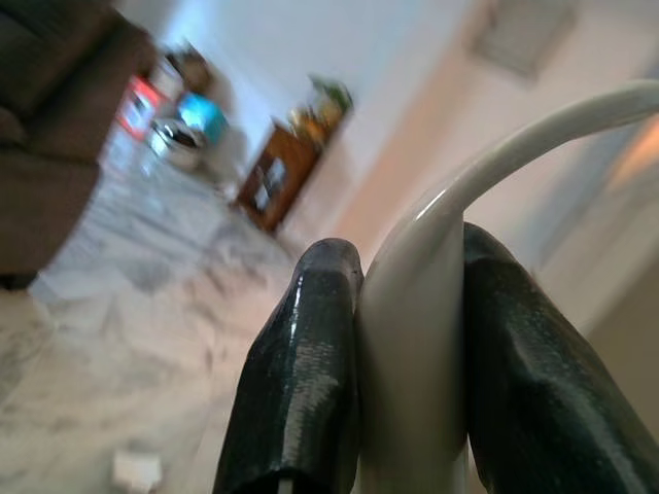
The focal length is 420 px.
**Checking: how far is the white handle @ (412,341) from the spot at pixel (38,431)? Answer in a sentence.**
The 3D distance between the white handle @ (412,341) and the spot at pixel (38,431) comes to 1104 mm.

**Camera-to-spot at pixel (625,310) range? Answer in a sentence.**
The distance from the camera to the spot at pixel (625,310) is 874 mm.

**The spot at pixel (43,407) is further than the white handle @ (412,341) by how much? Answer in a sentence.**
From the camera, the spot at pixel (43,407) is more distant than the white handle @ (412,341) by 866 mm.

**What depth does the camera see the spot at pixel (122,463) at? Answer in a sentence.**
The range from the camera to the spot at pixel (122,463) is 912 mm.

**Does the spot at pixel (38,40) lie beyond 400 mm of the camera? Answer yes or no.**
Yes.

